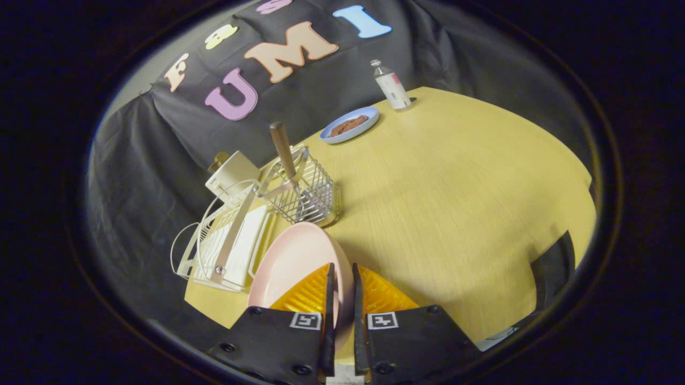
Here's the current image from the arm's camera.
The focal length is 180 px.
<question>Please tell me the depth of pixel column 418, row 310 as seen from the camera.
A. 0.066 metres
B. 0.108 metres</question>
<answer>A. 0.066 metres</answer>
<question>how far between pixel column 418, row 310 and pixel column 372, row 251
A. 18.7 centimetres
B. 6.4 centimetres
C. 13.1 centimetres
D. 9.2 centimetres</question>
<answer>C. 13.1 centimetres</answer>
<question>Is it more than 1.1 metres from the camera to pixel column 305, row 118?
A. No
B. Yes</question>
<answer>A. No</answer>
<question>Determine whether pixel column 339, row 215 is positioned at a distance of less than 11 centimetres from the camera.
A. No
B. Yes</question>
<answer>A. No</answer>
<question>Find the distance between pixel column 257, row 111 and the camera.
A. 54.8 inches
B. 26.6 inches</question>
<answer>B. 26.6 inches</answer>
